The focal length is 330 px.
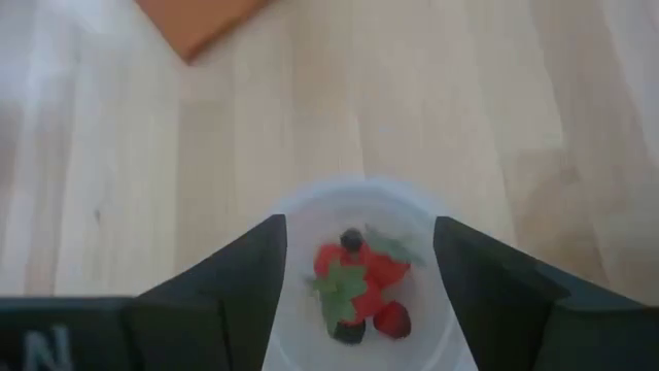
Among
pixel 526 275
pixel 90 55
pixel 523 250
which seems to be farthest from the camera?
pixel 90 55

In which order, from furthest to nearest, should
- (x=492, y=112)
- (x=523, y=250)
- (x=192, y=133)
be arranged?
(x=192, y=133) > (x=492, y=112) > (x=523, y=250)

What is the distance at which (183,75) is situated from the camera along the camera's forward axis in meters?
0.272

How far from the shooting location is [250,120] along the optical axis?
0.841ft

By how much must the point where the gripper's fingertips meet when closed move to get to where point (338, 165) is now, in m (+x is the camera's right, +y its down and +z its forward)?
(-0.004, -0.032, 0.131)

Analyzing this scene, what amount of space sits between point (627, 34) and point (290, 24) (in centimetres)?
25.0

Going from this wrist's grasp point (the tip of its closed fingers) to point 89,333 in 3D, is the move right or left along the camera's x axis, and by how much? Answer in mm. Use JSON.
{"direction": "left", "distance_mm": 35}

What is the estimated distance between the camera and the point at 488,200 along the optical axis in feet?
0.732

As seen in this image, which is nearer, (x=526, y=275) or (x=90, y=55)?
(x=526, y=275)

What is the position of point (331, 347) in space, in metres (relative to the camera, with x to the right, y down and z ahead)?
(0.001, 0.103, 0.211)

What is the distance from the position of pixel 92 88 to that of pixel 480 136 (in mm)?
312

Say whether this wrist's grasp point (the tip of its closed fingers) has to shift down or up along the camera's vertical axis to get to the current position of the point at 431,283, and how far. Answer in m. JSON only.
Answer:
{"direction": "down", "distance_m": 0.044}

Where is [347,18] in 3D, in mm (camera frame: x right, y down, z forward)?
(14, -134, 269)

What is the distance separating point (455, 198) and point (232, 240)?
0.156m

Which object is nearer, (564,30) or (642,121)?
(642,121)

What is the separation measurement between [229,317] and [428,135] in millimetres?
206

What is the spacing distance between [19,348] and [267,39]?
0.273 metres

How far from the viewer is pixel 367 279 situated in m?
0.190

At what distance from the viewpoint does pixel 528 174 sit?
224 mm

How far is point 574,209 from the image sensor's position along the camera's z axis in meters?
0.216

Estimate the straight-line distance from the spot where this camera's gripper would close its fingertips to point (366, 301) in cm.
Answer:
9.2

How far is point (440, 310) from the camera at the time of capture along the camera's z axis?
20.7 cm

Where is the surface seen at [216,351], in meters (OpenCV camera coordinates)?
(-0.020, 0.029, 0.058)

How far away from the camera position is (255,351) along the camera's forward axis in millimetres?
81

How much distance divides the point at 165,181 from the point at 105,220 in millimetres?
53

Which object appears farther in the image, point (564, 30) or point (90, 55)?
point (90, 55)

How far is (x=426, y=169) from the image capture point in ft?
0.763
